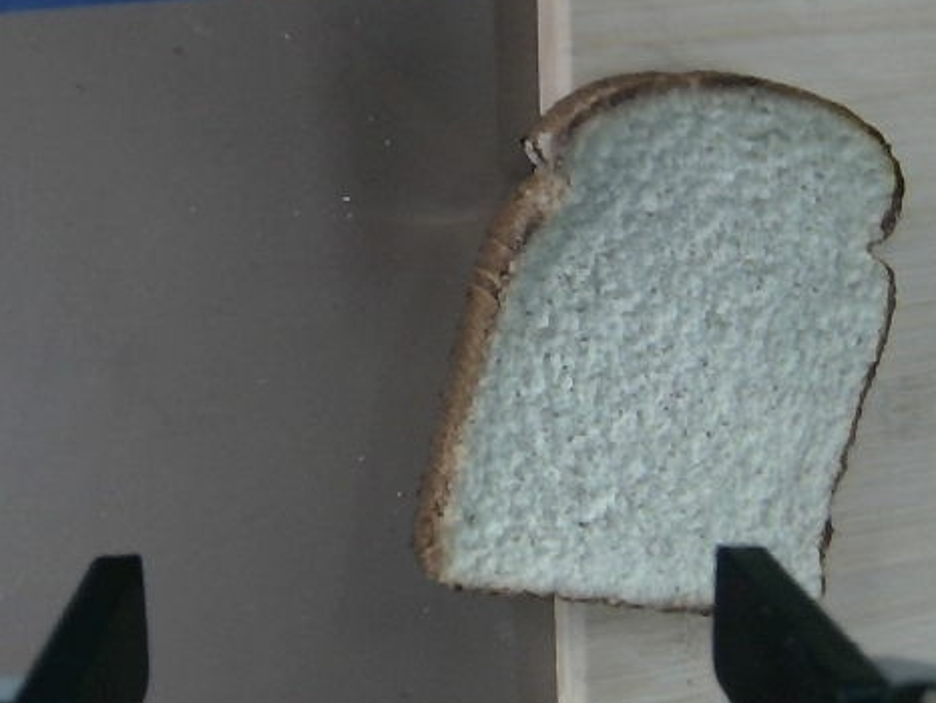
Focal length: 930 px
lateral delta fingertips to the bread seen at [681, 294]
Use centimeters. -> 6.7 centimeters to the right
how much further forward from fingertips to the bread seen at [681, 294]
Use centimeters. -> 6.9 centimeters
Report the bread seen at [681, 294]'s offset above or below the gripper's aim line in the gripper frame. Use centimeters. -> 3.8 centimeters up
